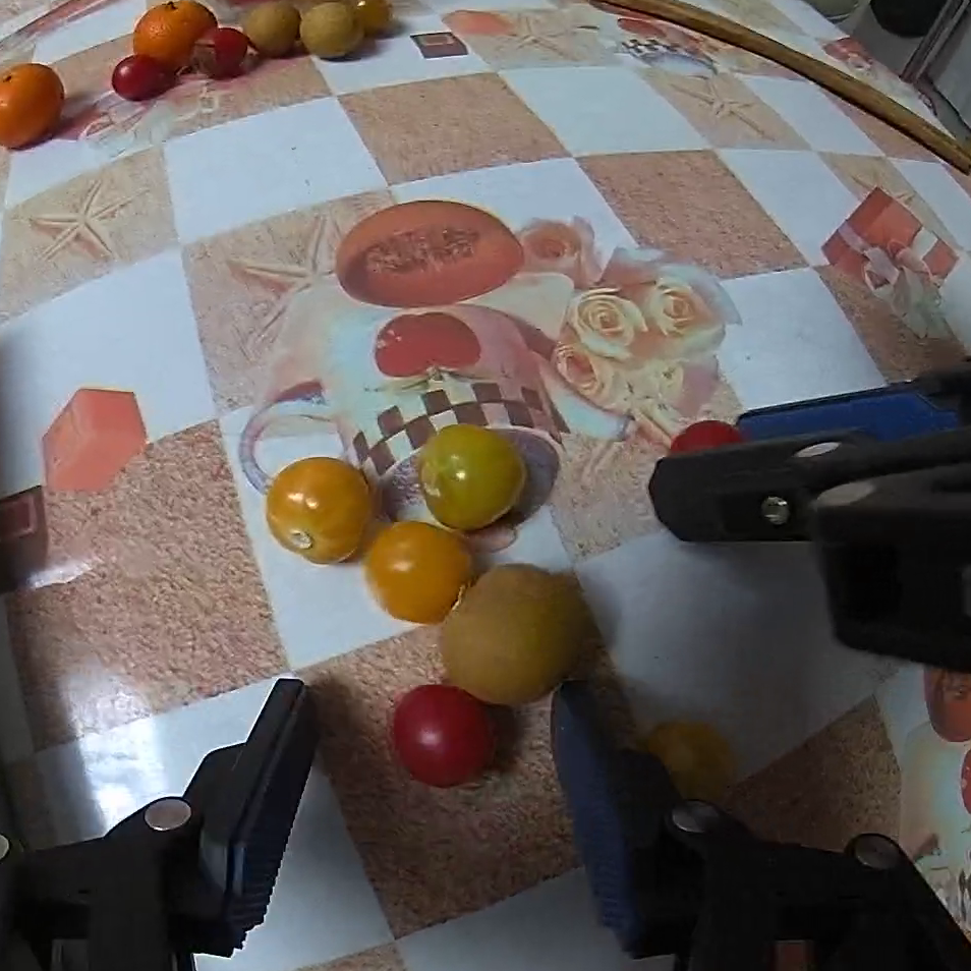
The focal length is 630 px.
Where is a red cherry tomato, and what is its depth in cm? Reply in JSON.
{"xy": [440, 727], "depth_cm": 11.1}
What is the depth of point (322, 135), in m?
0.182
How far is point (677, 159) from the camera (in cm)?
18.9
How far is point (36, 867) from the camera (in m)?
0.063
